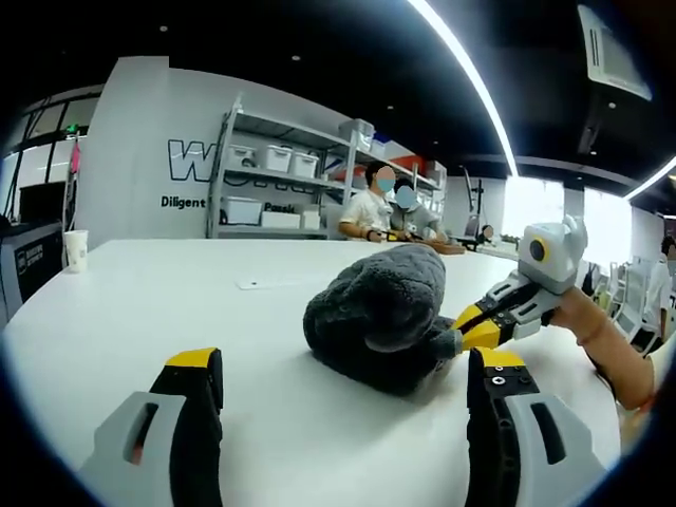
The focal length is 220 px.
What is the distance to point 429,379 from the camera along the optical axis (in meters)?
0.179

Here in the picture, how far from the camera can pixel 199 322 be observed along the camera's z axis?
0.220 meters

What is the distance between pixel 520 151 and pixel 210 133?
224.71 inches

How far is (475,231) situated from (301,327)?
2192mm

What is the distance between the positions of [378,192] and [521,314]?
1707 millimetres

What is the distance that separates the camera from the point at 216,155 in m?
2.070

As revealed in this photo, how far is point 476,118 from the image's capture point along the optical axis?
8.815 feet

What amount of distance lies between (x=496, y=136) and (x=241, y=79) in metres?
4.323

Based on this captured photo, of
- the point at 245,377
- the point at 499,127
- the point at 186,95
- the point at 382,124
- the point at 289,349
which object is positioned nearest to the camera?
the point at 245,377

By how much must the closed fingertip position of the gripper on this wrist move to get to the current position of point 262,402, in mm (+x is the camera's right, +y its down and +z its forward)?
(-57, 62, 8)

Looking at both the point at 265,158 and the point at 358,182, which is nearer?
the point at 265,158

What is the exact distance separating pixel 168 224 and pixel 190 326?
240.1 cm

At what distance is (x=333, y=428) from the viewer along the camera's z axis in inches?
4.72

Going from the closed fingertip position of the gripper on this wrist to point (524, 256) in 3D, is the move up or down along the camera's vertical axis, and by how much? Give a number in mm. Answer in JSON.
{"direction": "up", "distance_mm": 47}

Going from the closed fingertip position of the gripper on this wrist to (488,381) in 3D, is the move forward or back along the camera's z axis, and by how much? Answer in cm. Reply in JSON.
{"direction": "back", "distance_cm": 5.9}

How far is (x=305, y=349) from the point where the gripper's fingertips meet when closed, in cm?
11.1

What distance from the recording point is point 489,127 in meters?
2.812

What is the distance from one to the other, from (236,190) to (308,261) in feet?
7.095

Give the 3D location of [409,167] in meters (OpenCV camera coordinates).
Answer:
(1.510, -1.931, 4.630)

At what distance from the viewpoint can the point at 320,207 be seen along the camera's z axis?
2.976 meters

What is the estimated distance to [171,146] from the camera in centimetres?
167.4

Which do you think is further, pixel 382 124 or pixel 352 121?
pixel 382 124

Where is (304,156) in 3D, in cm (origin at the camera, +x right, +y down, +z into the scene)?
(-39.0, -100.3, 216.3)

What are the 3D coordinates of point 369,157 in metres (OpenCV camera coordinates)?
(0.378, -1.335, 2.929)

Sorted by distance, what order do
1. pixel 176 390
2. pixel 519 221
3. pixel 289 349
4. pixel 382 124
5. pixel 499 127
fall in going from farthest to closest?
pixel 519 221 → pixel 382 124 → pixel 499 127 → pixel 289 349 → pixel 176 390

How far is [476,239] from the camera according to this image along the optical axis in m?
1.945

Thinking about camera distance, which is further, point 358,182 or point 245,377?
point 358,182
